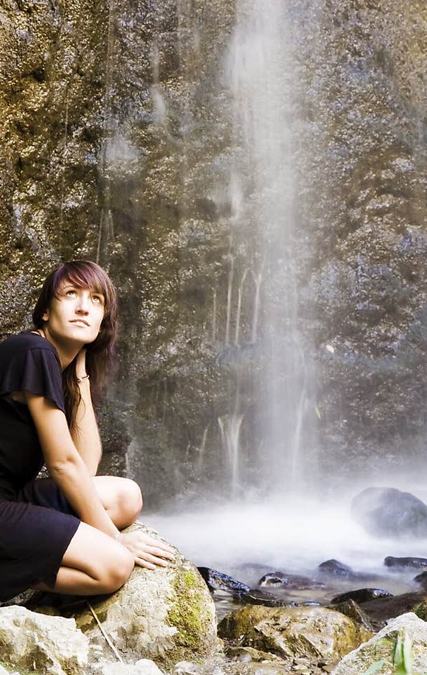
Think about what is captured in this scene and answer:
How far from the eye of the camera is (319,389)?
7808 millimetres

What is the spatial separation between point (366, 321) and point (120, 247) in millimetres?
2484

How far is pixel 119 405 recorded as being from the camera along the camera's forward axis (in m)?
6.95

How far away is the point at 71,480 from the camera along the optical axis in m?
2.61

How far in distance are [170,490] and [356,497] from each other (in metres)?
1.53

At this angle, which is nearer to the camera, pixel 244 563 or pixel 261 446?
pixel 244 563

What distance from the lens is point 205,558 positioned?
17.6ft

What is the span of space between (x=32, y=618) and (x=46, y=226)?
397cm

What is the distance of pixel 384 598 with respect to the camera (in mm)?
4262

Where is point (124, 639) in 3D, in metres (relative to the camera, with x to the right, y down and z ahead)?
(-0.28, 0.94, 2.66)

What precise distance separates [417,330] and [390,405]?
73 centimetres

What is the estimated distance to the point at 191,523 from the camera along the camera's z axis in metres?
6.48

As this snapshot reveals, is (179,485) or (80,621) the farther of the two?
(179,485)

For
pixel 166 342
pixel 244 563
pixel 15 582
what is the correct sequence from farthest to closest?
pixel 166 342 > pixel 244 563 > pixel 15 582

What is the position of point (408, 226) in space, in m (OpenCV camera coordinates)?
(1.82, -1.04, 7.83)

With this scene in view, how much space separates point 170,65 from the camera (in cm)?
704

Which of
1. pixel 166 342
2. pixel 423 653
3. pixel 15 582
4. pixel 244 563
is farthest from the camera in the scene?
pixel 166 342

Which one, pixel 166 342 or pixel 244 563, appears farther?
pixel 166 342

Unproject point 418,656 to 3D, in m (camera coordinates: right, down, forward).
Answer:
(0.50, 0.77, 2.09)

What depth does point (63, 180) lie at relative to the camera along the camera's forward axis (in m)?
6.12

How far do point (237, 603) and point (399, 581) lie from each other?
3.93 ft

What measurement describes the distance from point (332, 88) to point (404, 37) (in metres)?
0.86

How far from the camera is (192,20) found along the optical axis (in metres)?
7.14
